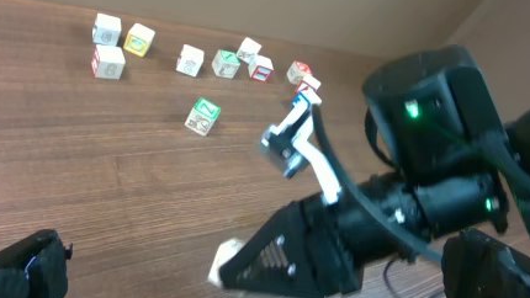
1. From this photo, how wide is the pale soccer-ball cube at (107, 63)? Give it in inches.
1.5 in
2. Could you work out the distance between the yellow-faced cube at (141, 35) and the green-faced cube at (203, 115)? Give it in inches.
6.1 in
3. What is the distance between the camera and the pale soccer-ball cube at (107, 63)? Give it in inches.
18.7 in
